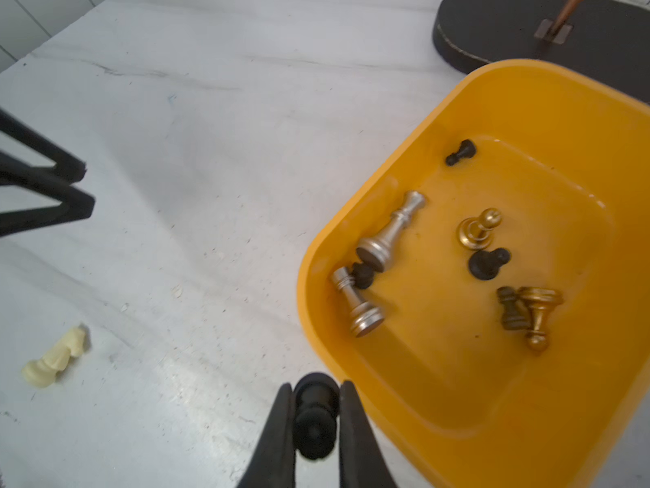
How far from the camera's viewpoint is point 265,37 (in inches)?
13.03

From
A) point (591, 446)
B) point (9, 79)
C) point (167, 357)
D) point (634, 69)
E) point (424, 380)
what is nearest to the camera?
point (591, 446)

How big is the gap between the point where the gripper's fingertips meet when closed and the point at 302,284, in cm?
7.0

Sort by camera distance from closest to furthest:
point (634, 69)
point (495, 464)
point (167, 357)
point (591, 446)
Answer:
point (591, 446) < point (495, 464) < point (167, 357) < point (634, 69)

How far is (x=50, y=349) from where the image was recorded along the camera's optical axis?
0.214 metres

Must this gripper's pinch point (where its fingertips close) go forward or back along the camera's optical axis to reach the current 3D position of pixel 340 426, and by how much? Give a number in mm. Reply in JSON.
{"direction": "back", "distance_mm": 17}

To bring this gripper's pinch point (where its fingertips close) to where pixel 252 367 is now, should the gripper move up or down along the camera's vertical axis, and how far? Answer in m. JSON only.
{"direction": "down", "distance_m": 0.037}

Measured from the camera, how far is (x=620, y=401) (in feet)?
0.424

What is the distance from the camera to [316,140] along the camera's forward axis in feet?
0.895

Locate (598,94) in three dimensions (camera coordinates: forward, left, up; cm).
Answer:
(18.6, -18.0, 9.2)

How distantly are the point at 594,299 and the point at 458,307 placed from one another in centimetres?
8.5

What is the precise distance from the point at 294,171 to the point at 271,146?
0.038 meters

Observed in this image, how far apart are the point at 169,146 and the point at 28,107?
0.722 feet

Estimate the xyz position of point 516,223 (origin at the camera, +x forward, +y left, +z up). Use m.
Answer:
(0.224, -0.153, 0.016)

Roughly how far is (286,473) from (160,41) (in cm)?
45.8

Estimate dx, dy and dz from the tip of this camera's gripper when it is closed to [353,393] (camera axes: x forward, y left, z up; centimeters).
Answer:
(-0.8, -1.2, 0.6)

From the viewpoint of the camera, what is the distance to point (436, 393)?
189mm

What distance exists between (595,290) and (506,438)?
117mm

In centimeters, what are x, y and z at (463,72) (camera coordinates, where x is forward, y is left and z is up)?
(27.8, -13.8, 16.0)

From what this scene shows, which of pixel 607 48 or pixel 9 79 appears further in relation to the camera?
pixel 9 79

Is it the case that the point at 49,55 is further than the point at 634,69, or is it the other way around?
the point at 49,55

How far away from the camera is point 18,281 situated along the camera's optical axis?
0.820ft

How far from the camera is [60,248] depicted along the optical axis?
0.847 feet

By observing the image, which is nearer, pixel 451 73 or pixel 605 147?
pixel 605 147

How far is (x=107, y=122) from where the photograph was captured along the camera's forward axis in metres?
0.309

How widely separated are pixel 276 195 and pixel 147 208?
0.130m

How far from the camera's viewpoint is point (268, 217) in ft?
0.817
